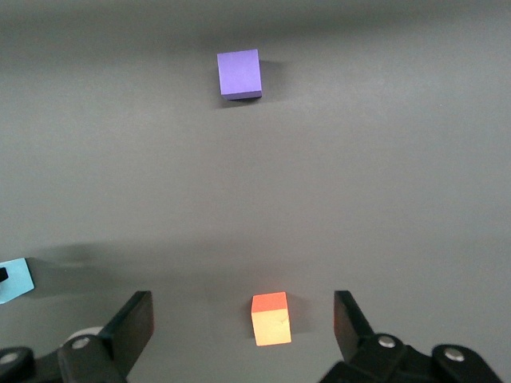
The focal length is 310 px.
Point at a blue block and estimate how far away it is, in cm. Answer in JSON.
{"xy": [13, 282], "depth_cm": 54.1}
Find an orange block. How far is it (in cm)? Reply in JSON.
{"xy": [270, 320], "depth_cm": 51.4}
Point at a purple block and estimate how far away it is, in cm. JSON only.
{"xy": [240, 74], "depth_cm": 45.4}
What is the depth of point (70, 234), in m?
0.57
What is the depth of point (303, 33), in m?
0.50
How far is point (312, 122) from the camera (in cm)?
51.6
